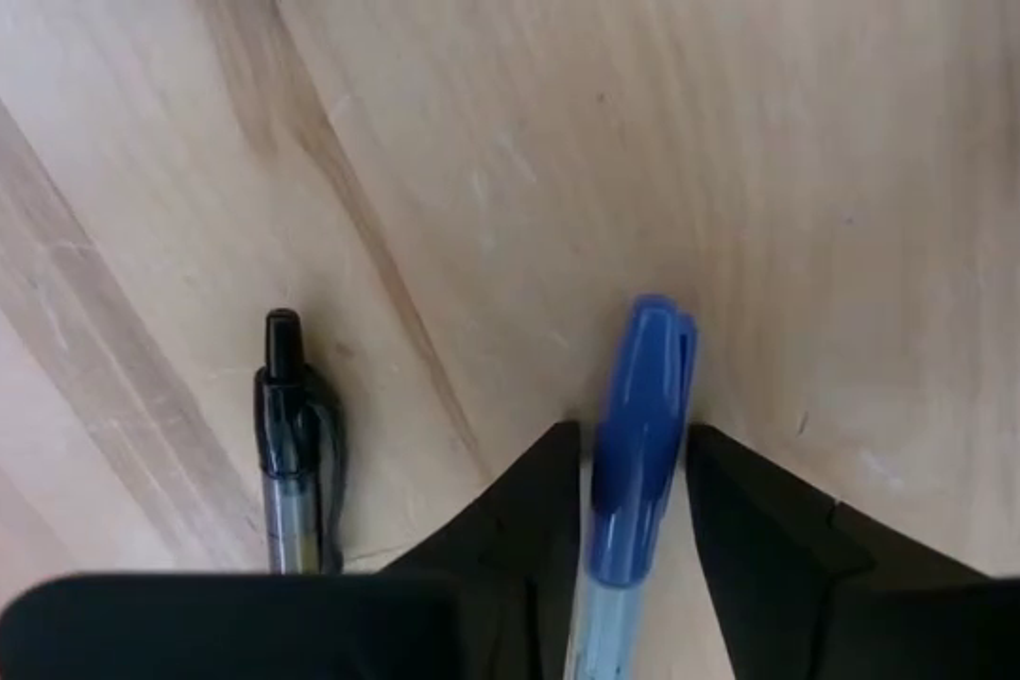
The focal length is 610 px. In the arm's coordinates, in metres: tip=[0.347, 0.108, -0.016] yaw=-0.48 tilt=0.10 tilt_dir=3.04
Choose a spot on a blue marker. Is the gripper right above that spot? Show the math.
Blue marker: pixel (629, 454)
Going straight down, the gripper lands at: (630, 445)
Error right in the picture ≈ 0.000 m
Error up in the picture ≈ 0.006 m
Picture right, in the arm's axes = (cos(yaw), sin(yaw)) = (cos(-0.48), sin(-0.48)) = (0.887, -0.462)
Picture up, in the arm's axes = (-sin(yaw), cos(yaw)) = (0.462, 0.887)
Move = error right · picture right + error up · picture up = 0.000 · (0.887, -0.462) + 0.006 · (0.462, 0.887) = (0.003, 0.005) m
New position = tip + move = (0.347, 0.108) + (0.003, 0.005) = (0.350, 0.113) m
Distance to move = √(0.003² + 0.005²) = 0.006 m
Lined up (within 0.02 m)? 0.006 < 0.02, so yes
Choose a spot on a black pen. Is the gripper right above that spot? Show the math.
Black pen: pixel (295, 444)
Going straight down, the gripper lands at: (630, 445)
Error right in the picture ≈ -0.056 m
Error up in the picture ≈ 0.005 m
Picture right, in the arm's axes = (cos(yaw), sin(yaw)) = (cos(-0.48), sin(-0.48)) = (0.887, -0.462)
Picture up, in the arm's axes = (-sin(yaw), cos(yaw)) = (0.462, 0.887)
Move = error right · picture right + error up · picture up = -0.056 · (0.887, -0.462) + 0.005 · (0.462, 0.887) = (-0.047, 0.030) m
New position = tip + move = (0.347, 0.108) + (-0.047, 0.030) = (0.300, 0.138) m
Distance to move = √((-0.047)² + 0.030²) = 0.056 m
Lined up (within 0.02 m)? 0.056 ≥ 0.02, so no
